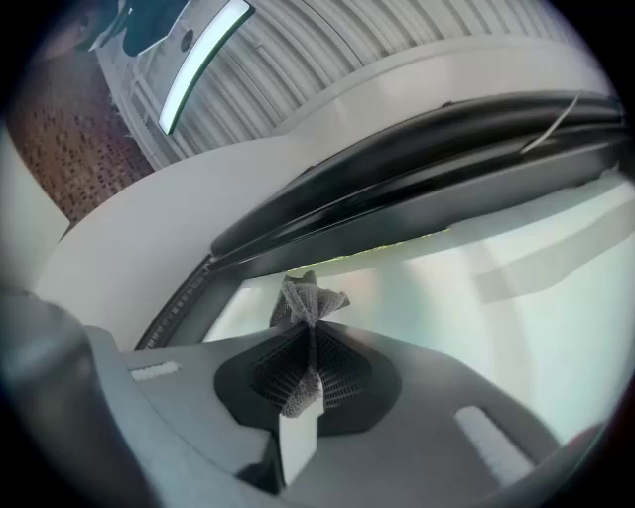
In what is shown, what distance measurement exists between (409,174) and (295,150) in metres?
1.104

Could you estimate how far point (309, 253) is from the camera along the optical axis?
213mm

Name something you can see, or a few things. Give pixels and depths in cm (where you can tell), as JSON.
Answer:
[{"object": "glass", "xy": [477, 289]}, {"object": "cloth", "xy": [304, 299], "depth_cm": 11.2}]

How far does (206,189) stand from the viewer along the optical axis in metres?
0.396

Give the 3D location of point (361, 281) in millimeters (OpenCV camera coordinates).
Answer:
(50, 32, 164)

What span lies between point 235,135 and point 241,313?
170.2cm

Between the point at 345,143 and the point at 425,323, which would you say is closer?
the point at 425,323

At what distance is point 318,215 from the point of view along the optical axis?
0.148m

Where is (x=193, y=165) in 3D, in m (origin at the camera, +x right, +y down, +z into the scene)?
(-0.396, -0.282, 0.362)

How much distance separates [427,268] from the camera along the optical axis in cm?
12.9

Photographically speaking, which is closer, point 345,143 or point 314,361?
point 314,361

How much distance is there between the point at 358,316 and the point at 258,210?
0.189m

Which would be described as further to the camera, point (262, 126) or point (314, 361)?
point (262, 126)

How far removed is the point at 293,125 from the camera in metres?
0.951

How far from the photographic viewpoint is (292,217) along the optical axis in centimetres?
17.4

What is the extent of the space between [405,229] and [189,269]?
0.454 m

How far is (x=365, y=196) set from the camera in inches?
4.86

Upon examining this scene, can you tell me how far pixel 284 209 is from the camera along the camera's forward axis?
17.9 centimetres
